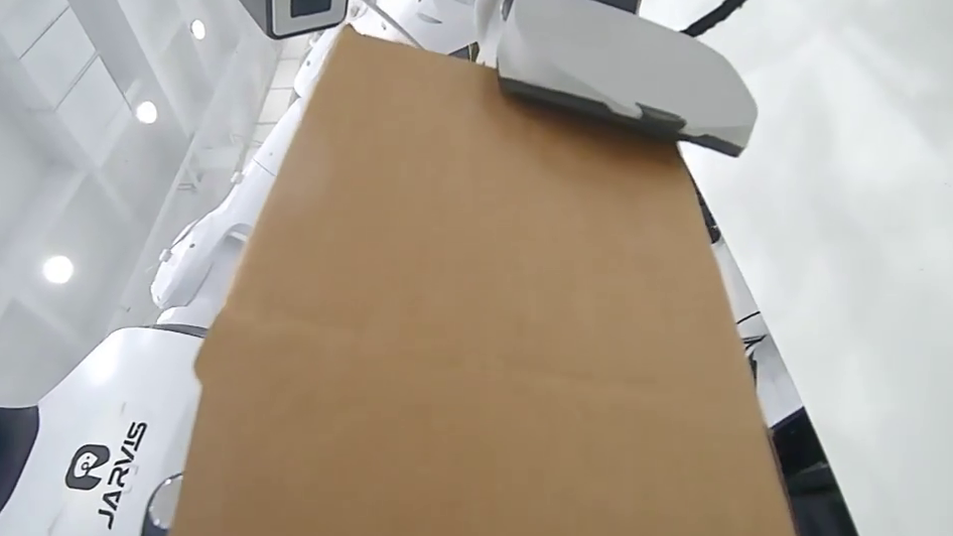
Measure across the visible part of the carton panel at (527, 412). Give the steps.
Real size ≈ 7.8 cm
Edges: (199, 354), (774, 456)
Size in the image = √((774 - 199)² + (456 - 354)²) = 584 px
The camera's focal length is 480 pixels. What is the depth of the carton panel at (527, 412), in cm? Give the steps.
Depth = focal length × real size / size in the image = 480 × 7.8 / 584 = 6.4 cm
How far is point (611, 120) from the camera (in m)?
0.10
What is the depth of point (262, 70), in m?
6.16
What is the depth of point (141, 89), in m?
4.60
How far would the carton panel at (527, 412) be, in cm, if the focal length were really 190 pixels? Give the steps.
Depth = focal length × real size / size in the image = 190 × 7.8 / 584 = 2.5 cm
